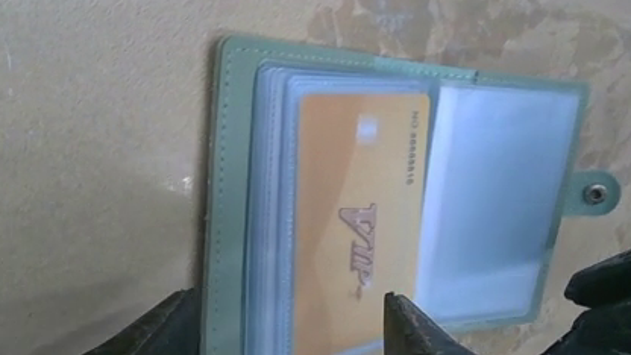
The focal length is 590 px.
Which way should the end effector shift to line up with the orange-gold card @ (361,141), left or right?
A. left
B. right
B
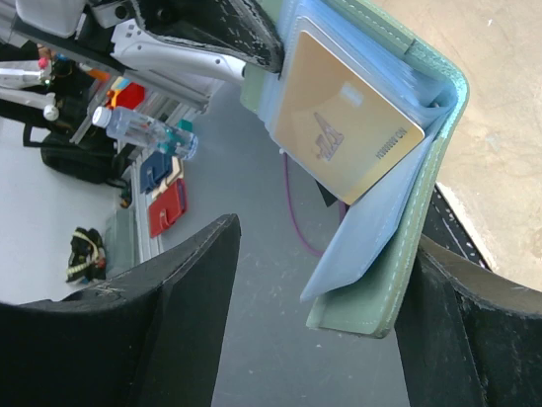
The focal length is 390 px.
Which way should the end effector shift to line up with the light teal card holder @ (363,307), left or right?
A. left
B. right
B
